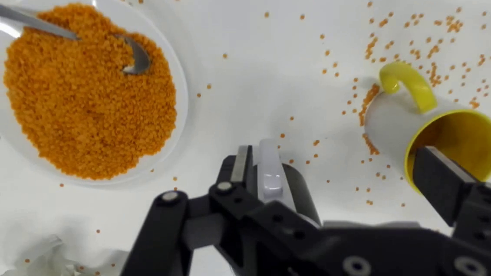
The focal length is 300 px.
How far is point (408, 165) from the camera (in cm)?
25.5
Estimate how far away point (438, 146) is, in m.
0.307
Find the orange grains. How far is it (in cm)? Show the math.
Location: (87, 102)
Opposite edges: (22, 132), (156, 45)
Size in pixels = √((156 − 22)² + (132 − 45)²) = 160 px
True size ≈ 16.1 cm
Depth = focal length × true size ÷ size in pixels = 300 × 16.1 ÷ 160 = 30.2 cm
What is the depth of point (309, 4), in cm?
28.8
